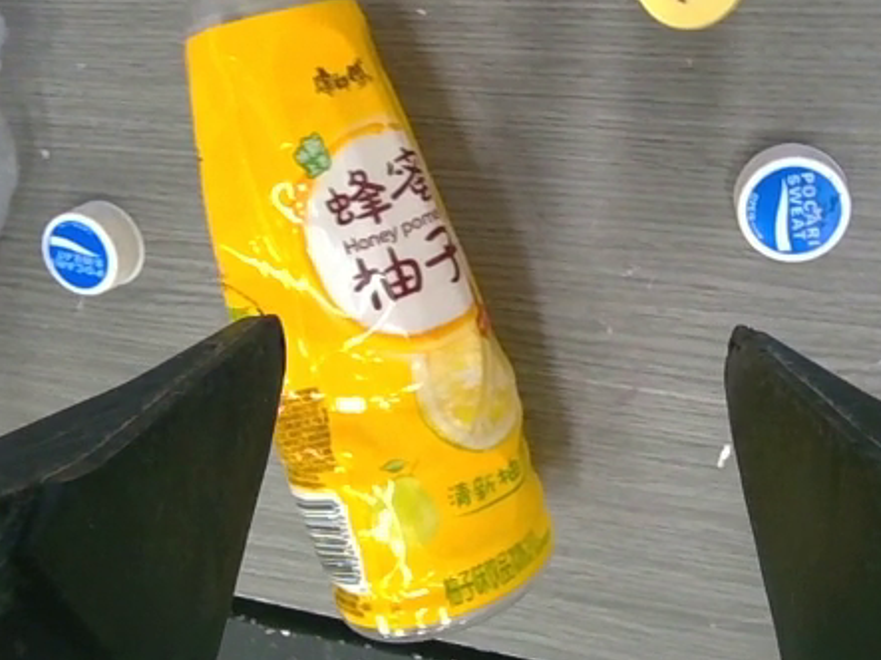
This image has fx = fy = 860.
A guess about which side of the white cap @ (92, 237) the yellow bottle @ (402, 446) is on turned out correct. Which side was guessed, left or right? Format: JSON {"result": "right"}
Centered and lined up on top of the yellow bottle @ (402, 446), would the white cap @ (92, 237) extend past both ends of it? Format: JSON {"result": "no"}
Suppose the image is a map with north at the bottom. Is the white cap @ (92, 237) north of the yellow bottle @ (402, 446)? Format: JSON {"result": "no"}
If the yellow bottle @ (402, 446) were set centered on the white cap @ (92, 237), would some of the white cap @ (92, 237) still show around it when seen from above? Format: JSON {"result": "no"}
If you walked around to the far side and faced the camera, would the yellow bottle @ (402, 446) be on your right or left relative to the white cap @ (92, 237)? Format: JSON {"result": "left"}
